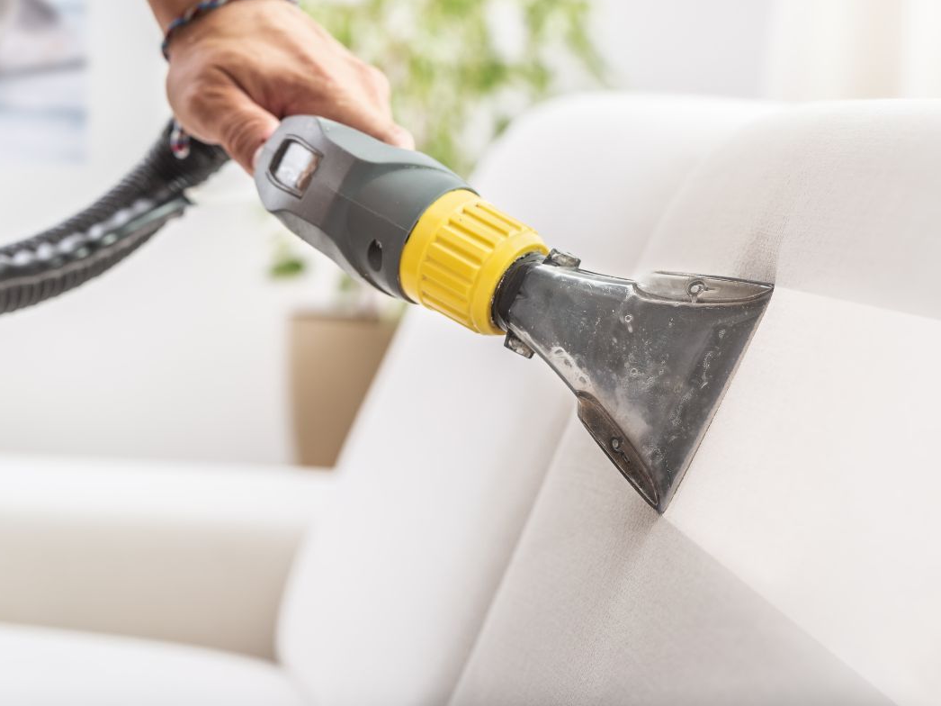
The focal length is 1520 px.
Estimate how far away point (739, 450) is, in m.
0.695
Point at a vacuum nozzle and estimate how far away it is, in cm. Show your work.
Location: (519, 289)
Endpoints: (264, 147), (718, 402)
Size in pixels = sqrt((718 - 264)**2 + (402 - 147)**2) = 521 px
Actual size ~ 23.8 cm
Distance = focal length * actual size / size in pixels = 1520 * 23.8 / 521 = 69.4 cm
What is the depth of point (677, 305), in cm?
68.1
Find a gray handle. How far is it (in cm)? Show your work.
Location: (348, 193)
Endpoints: (264, 149), (413, 225)
Size in pixels = sqrt((413 - 264)**2 + (225 - 149)**2) = 167 px
Actual size ~ 8.2 cm
Distance = focal length * actual size / size in pixels = 1520 * 8.2 / 167 = 74.6 cm
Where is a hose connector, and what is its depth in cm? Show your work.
Location: (462, 257)
Endpoints: (433, 310), (492, 206)
Size in pixels = sqrt((492 - 433)**2 + (310 - 206)**2) = 120 px
Actual size ~ 5.5 cm
Distance = focal length * actual size / size in pixels = 1520 * 5.5 / 120 = 69.7 cm
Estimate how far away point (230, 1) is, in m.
0.842
